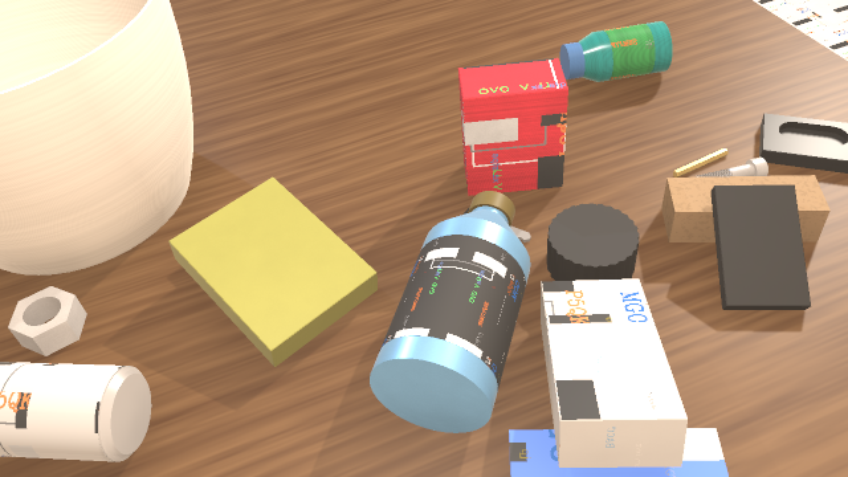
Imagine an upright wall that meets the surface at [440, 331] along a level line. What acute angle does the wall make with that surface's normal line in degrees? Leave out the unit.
5
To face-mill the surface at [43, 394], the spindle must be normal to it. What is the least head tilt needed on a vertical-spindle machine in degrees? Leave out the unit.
12
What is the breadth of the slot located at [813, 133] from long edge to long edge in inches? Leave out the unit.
0.9
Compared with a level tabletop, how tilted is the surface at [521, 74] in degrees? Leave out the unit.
0
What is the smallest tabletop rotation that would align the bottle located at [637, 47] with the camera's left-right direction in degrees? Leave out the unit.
9
